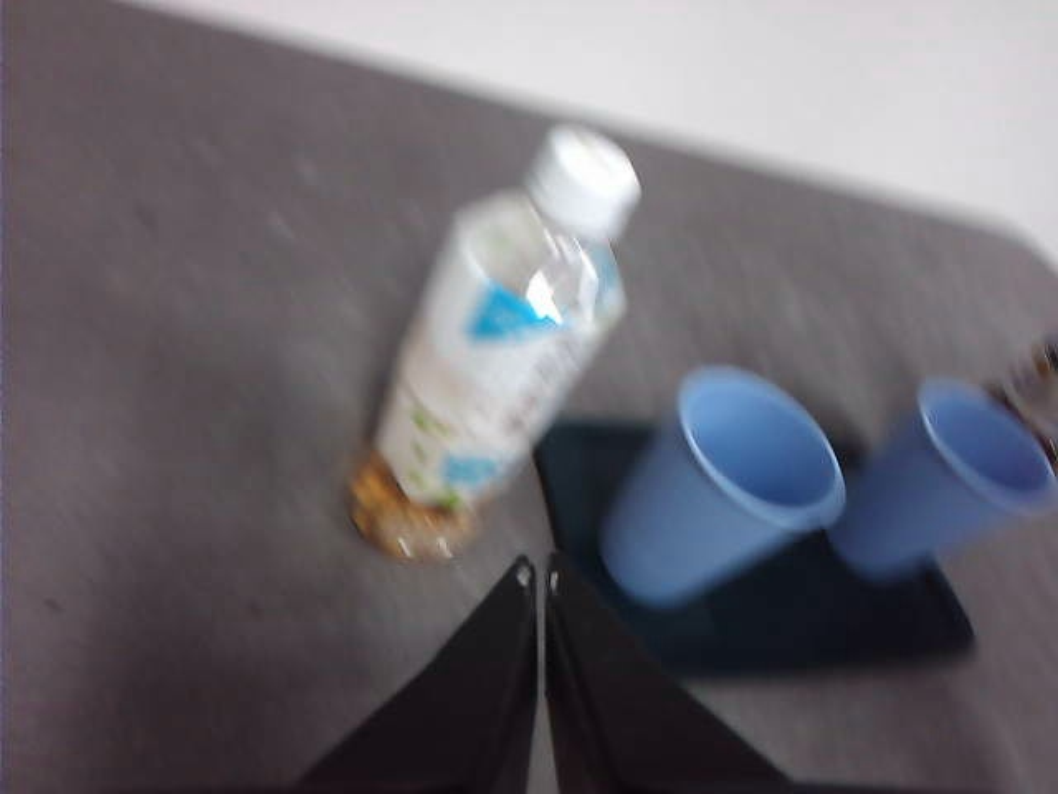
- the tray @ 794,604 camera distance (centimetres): 42
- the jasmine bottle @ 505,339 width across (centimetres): 6
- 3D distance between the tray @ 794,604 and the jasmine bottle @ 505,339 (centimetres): 27
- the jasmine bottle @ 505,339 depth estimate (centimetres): 25
